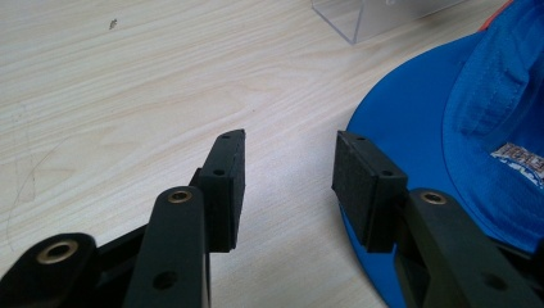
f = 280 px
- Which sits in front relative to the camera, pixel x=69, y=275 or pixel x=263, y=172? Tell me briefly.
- Pixel x=69, y=275 is nearer.
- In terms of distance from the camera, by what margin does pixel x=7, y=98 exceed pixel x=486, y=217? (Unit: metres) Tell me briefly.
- Close to 0.072 m.
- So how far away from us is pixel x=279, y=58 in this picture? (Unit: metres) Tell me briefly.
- Looks like 0.222 m.
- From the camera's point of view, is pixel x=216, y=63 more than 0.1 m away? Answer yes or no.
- Yes.
